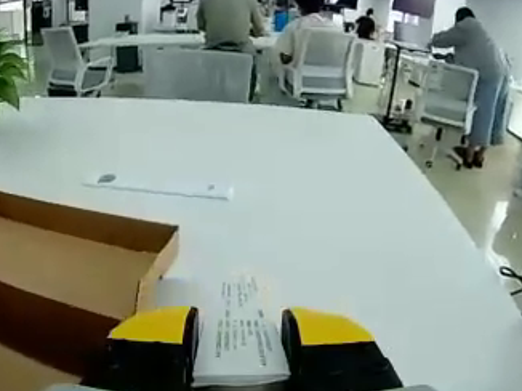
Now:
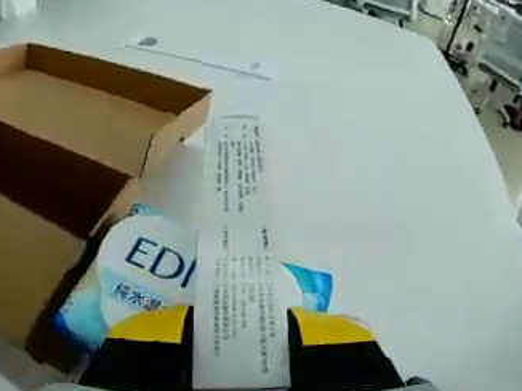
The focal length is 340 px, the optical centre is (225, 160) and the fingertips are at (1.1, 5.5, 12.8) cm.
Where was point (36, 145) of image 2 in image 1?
[28, 298]
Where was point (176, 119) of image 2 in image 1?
[154, 261]
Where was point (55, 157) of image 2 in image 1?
[49, 309]
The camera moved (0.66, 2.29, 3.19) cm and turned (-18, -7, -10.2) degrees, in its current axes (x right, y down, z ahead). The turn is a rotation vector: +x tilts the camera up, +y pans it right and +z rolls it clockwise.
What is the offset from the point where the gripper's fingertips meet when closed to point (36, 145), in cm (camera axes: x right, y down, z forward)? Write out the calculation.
In image 1: (28, 298)
Lens distortion: too large to triangulate
Depth by eye ≈ 27.8 cm
Right of the camera ≈ -17.5 cm
Down from the camera ≈ -1.4 cm
Offset = (right, down, depth) − fingertips = (-17.5, -1.4, 27.8) − (1.1, 5.5, 12.8) = (-18.6, -6.9, 15.0) cm
Between the fingers? no
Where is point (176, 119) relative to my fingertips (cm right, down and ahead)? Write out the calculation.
In image 1: (154, 261)
Lens distortion: too large to triangulate
Depth by eye ≈ 29.1 cm
Right of the camera = (x − centre x) × depth / focal length = (176 − 225) × 29.1 / 340 = -4.2 cm
Down from the camera = (y − centre y) × depth / focal length = (119 − 160) × 29.1 / 340 = -3.5 cm
Offset = (right, down, depth) − fingertips = (-4.2, -3.5, 29.1) − (1.1, 5.5, 12.8) = (-5.3, -9.0, 16.3) cm
Between the fingers? no
